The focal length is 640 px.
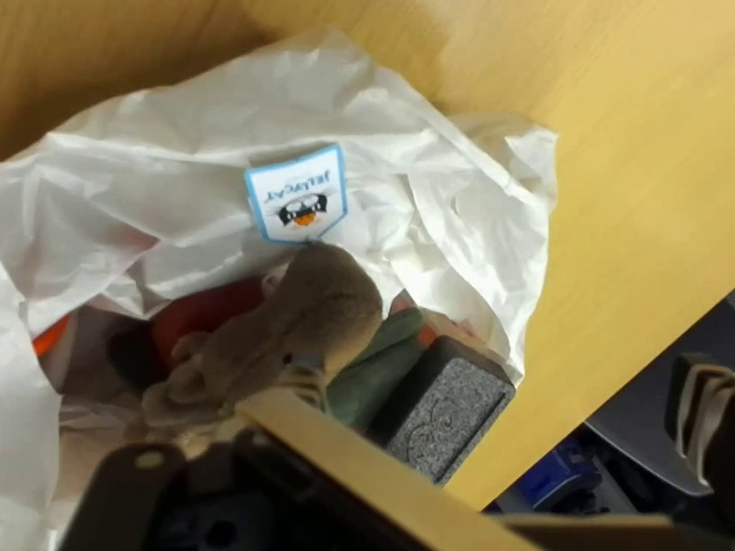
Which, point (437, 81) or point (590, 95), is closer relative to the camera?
point (437, 81)

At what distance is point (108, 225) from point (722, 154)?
1.558 ft

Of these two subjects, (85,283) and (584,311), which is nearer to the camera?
(85,283)

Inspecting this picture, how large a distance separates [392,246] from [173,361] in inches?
4.28

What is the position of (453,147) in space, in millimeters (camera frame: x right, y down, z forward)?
(29, -44, 220)

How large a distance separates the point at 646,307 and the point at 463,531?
2.148ft

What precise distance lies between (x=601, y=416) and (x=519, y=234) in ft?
2.241

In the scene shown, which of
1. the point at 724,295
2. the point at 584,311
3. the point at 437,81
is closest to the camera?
the point at 437,81

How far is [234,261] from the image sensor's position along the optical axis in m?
0.256

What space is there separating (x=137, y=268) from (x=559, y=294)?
0.406 metres

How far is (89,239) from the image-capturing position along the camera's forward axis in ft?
0.700

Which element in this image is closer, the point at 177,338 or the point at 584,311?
the point at 177,338

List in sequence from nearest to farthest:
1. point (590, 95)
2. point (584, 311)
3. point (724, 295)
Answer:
point (590, 95) → point (584, 311) → point (724, 295)

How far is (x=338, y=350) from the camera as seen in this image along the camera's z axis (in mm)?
227

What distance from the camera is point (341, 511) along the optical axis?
8.7 centimetres

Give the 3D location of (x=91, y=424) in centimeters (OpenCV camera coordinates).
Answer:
(-12.6, 6.8, 29.7)

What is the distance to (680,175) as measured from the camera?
501 millimetres

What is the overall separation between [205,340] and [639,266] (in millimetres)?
464

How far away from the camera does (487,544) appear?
0.078 metres

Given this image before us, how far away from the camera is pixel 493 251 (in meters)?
0.298

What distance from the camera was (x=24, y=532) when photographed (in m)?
0.213

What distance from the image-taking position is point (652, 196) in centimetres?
50.6

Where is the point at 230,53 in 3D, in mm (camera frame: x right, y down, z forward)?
(-54, -87, 254)
